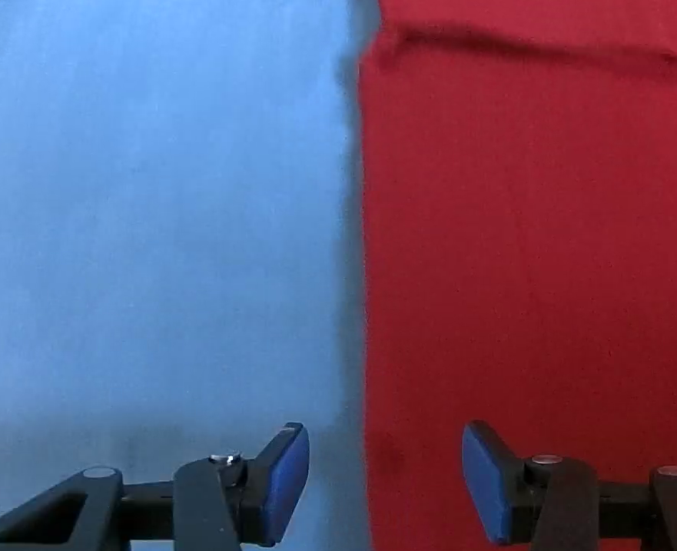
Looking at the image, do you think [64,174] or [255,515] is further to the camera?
[64,174]

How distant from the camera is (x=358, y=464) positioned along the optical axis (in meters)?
0.20

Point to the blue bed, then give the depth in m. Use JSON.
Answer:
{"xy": [85, 119], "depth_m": 0.309}

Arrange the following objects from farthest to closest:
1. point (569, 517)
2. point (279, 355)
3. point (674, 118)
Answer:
1. point (674, 118)
2. point (279, 355)
3. point (569, 517)

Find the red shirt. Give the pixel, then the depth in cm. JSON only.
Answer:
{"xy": [638, 235], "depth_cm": 23.8}

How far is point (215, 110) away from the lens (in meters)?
0.30

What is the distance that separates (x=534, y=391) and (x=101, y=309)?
18.7 cm

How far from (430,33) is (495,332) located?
19.7 centimetres

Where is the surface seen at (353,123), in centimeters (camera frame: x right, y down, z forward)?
(0.7, -7.9, 28.9)

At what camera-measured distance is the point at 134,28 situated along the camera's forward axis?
0.36 meters

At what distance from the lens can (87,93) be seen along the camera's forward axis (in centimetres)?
32.3

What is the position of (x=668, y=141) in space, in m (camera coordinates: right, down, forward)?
(0.177, -0.076, 0.267)

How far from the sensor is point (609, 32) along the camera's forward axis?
320mm

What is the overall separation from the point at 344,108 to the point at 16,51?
0.897 feet

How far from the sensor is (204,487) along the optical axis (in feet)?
0.30

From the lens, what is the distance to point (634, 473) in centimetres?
18.4

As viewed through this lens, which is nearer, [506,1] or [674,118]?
[674,118]

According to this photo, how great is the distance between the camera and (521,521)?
9.2 centimetres

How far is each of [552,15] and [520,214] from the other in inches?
6.98
